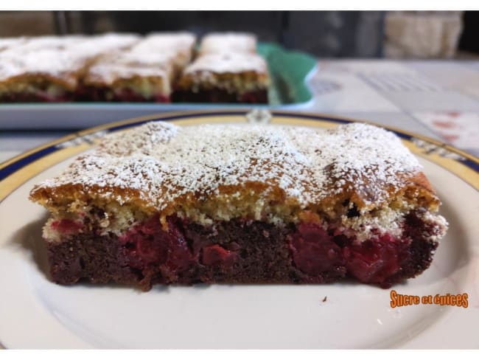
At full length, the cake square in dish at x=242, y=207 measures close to 9.5 cm.
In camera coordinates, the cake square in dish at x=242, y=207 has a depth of 15.2 cm.
